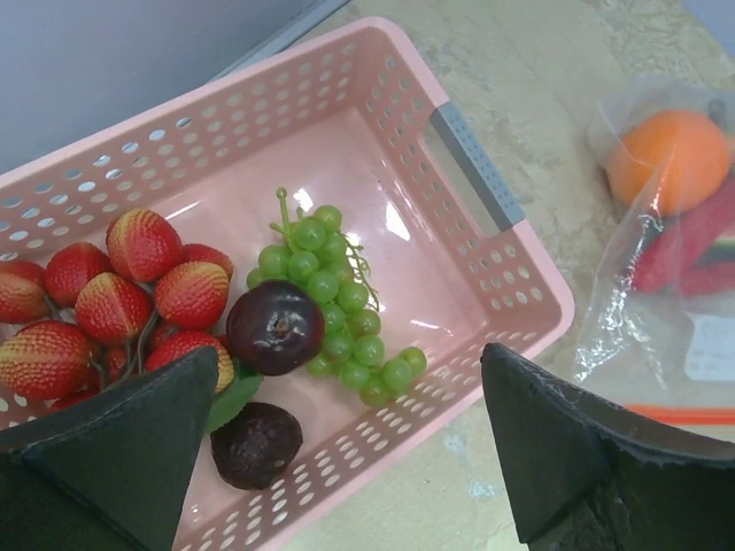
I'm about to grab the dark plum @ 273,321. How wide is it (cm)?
4.9 centimetres.

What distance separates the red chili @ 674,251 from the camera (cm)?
32.6 centimetres.

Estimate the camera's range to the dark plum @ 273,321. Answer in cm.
23.2 centimetres.

